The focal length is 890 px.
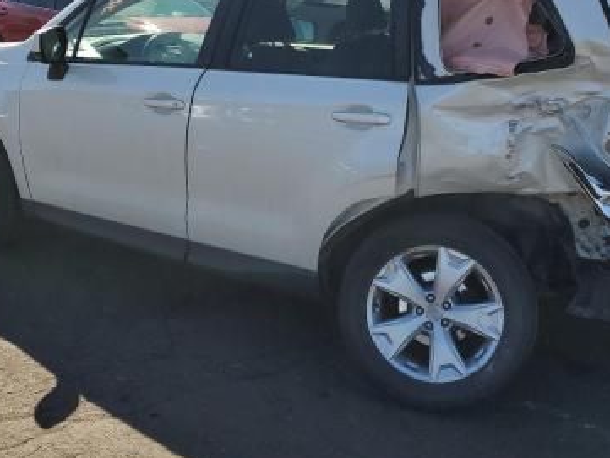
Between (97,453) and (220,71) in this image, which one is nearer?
(97,453)

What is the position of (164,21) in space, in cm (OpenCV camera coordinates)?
(-74, -109, 465)

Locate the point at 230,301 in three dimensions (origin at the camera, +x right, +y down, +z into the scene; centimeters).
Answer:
(-40, 39, 487)

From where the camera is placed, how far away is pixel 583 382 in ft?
13.4

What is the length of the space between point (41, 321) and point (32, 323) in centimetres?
4

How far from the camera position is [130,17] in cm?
468

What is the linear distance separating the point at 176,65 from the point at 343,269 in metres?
1.31

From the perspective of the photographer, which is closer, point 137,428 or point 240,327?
point 137,428

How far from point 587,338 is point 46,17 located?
9.78 meters

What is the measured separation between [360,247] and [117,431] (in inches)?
48.6

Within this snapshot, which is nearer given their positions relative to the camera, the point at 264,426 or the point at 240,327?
the point at 264,426

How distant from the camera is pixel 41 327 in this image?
446 centimetres

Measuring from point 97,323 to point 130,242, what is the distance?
1.43ft

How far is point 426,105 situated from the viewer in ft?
11.8

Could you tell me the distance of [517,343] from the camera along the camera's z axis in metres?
3.56

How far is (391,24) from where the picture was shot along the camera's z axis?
3.75m

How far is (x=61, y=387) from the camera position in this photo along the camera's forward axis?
3.86m

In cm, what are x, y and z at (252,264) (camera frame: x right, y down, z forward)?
(-24, 16, 412)

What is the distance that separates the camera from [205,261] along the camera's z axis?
428 cm

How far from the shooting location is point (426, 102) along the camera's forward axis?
360 cm

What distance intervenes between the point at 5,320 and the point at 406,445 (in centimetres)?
218
